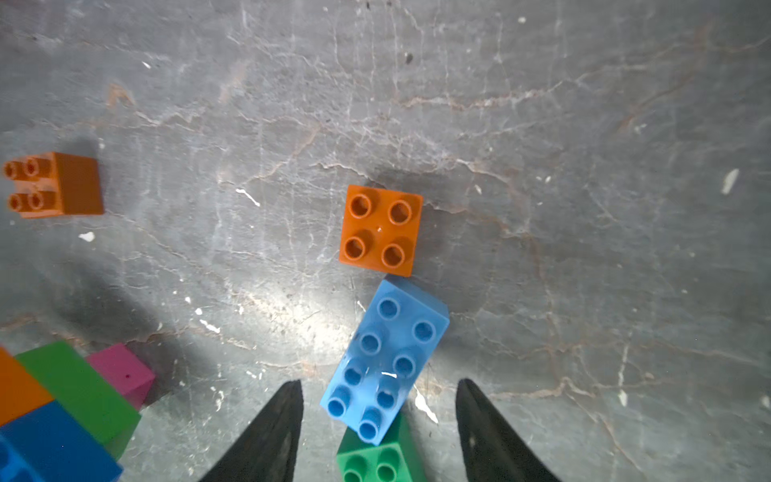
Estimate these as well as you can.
the pink brick seen at (125, 372) distance from fingertips	16.3 cm.
the green brick seen at (80, 389) distance from fingertips	16.3 cm.
the orange-brown square seen at (380, 231) distance from fingertips	5.6 cm.
